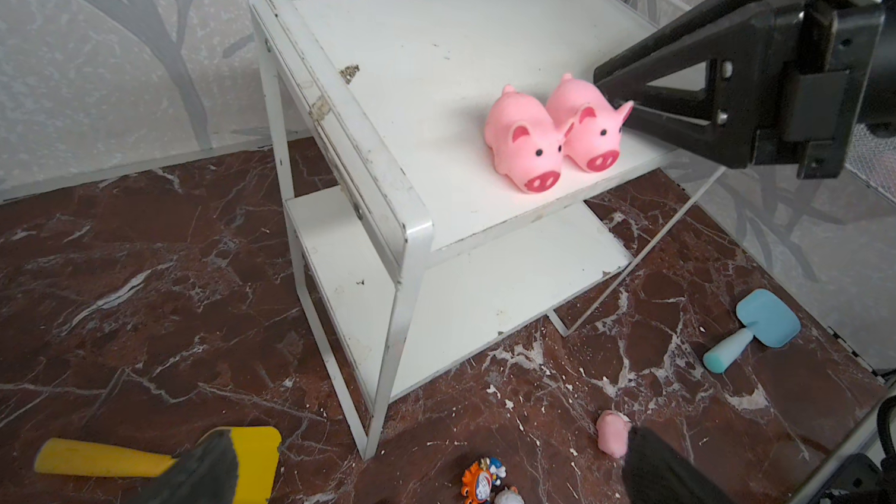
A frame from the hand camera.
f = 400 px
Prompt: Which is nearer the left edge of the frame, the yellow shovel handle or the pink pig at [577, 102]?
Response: the yellow shovel handle

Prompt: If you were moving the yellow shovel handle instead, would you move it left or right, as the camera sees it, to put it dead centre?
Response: right

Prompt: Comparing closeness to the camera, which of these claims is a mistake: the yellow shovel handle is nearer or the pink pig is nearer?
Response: the yellow shovel handle is nearer

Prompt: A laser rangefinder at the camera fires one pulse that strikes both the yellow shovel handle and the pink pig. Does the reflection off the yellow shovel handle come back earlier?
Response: no

